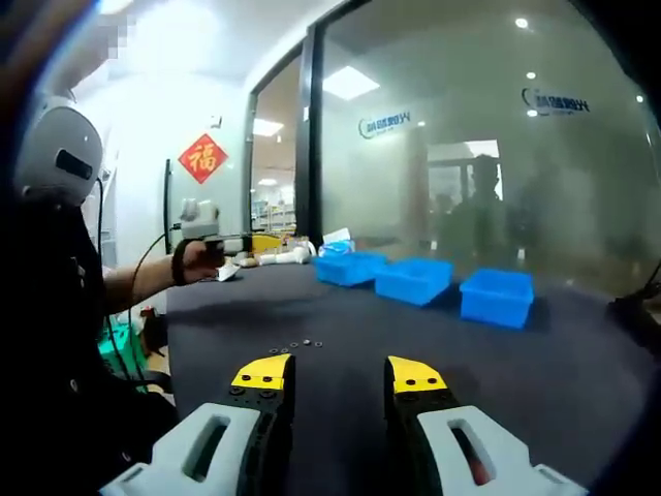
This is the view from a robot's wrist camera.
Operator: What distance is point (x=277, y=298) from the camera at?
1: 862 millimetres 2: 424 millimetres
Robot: 2
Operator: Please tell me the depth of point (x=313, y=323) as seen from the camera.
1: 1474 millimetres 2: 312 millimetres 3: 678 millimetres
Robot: 2
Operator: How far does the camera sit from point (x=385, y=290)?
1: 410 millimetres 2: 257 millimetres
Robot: 1
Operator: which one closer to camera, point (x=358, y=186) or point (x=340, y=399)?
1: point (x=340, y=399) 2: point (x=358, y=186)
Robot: 1
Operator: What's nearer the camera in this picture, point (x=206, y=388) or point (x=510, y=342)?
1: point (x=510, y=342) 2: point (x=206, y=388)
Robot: 2
